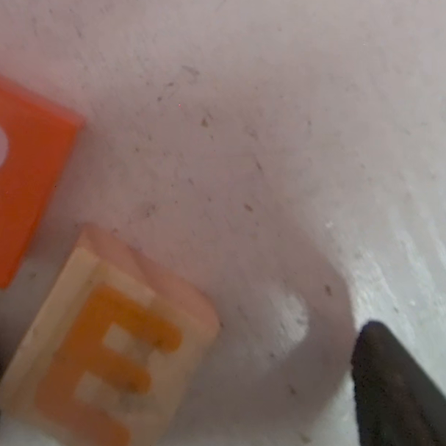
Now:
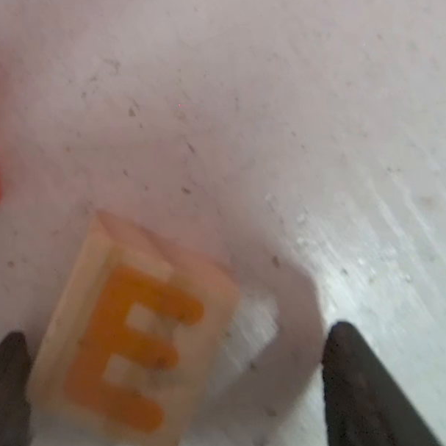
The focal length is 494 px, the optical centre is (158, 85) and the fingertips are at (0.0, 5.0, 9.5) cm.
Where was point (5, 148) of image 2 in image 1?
[75, 140]
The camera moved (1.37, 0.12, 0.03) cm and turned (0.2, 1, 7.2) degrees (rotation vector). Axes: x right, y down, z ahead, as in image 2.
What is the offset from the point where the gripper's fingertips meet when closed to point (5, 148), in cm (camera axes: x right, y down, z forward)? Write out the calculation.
In image 1: (75, 140)
Lens distortion: small
Corrected for the turn = (75, 140) rotated by (-0.2, -1, -7.2) degrees = (74, 152)
Parallax in x = 74 - 5 = 69 px
Pixels from centre = 74 - 158 = -84 px
Depth = (focal length · move right - pixels from centre · move ahead) / parallax = (494 · 1.37 - (-84) · 0.03) / 69 = (676.78 - (-2.52)) / 69 = 679.3 / 69 = 9.8 cm
Right of the camera = (x - centre x) · depth / focal length = (5 - 158) · 9.8 / 494 = -3.0 cm
Down from the camera = (y - centre y) · depth / focal length = (148 - 85) · 9.8 / 494 = 1.2 cm
From the fingertips = (right, down, depth) - fingertips = (-3.0, 1.2, 9.8) - (0.0, 5.0, 9.5) = (-3.0, -3.8, 0.3) cm
If I closed now, would that point be between the fingertips? no
